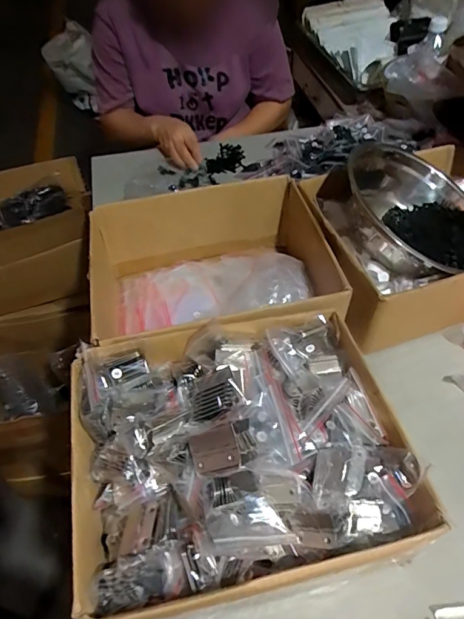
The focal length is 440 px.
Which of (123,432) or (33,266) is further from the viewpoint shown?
(33,266)

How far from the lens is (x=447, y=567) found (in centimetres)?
44.2

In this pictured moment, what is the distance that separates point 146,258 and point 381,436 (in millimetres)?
450

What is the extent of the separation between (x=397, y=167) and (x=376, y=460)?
431 mm

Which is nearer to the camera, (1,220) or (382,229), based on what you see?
(382,229)

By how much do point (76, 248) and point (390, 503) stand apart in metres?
0.917

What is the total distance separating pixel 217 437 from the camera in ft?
1.211

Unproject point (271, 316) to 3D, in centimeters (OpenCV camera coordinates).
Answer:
(4.6, 0.8, 51.1)

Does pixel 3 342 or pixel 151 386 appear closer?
pixel 151 386

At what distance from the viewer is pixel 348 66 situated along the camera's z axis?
108.7 centimetres

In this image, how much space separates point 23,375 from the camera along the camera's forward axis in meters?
1.300

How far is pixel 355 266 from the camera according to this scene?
55.0 centimetres

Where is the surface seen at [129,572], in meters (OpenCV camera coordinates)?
(-0.088, 0.225, 0.377)

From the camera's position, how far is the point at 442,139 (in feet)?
2.399

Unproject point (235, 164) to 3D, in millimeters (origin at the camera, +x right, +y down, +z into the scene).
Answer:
(8, -291, 883)

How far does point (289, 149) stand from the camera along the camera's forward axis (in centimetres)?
84.2

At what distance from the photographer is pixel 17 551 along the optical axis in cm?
124.5

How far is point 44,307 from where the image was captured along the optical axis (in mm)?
1232

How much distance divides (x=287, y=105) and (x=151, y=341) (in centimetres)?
77.9

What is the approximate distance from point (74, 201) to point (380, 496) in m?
1.129

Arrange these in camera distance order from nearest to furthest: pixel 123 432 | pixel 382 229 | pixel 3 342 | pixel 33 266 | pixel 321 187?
pixel 123 432
pixel 382 229
pixel 321 187
pixel 33 266
pixel 3 342

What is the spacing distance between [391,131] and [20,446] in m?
1.052

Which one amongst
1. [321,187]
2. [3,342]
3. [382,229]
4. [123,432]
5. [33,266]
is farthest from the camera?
[3,342]
